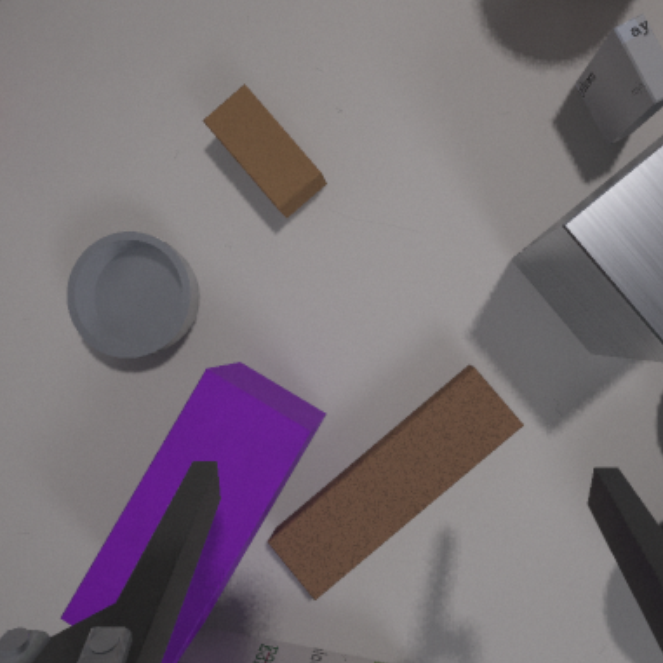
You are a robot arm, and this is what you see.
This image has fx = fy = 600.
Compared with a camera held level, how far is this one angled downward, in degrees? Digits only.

83

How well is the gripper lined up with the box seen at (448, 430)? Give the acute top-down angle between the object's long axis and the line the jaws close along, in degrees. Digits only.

41

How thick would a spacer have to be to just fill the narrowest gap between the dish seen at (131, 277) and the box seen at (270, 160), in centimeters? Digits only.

4.8

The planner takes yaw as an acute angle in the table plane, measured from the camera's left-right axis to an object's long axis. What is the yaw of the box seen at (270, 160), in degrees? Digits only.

50

